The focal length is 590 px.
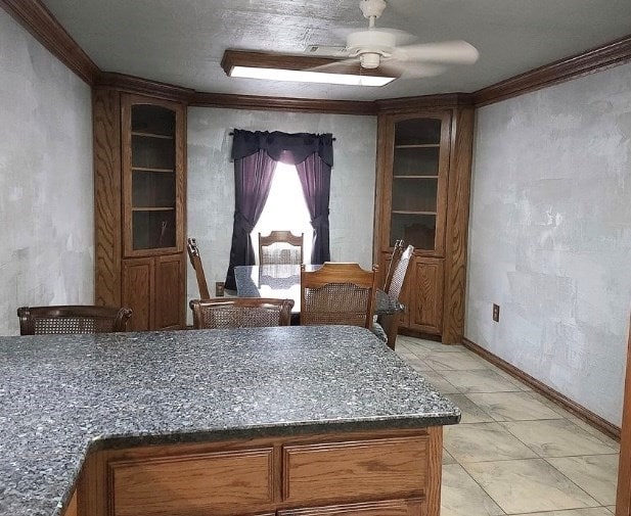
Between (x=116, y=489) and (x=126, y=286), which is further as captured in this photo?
(x=126, y=286)

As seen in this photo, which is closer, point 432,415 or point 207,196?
point 432,415

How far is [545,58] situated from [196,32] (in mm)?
2149

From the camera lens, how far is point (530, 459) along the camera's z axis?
313 centimetres

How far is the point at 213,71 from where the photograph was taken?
4.31m

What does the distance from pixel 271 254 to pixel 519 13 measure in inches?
118

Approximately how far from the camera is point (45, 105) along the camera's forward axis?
328cm

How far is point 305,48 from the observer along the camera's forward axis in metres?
3.51

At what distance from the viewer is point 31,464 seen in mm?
1107

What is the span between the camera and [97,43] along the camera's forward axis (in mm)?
3615

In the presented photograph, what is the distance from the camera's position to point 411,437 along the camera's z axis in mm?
1431

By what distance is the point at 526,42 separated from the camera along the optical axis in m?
3.37

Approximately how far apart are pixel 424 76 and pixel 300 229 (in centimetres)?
198

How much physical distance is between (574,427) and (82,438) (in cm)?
316

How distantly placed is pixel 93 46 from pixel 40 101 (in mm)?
704

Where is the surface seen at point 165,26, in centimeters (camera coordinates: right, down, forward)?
(-81, -125, 320)

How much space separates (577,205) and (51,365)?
321 centimetres

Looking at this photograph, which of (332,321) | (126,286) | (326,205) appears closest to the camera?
(332,321)

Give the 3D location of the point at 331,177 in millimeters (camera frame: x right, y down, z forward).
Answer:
(158, -779, 5734)

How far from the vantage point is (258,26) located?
3100 mm

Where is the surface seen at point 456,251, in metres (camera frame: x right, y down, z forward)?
(1.26, -0.05, 5.32)

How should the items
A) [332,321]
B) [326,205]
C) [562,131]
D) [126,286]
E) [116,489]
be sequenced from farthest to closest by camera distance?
[326,205] → [126,286] → [562,131] → [332,321] → [116,489]

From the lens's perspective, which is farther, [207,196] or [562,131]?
[207,196]
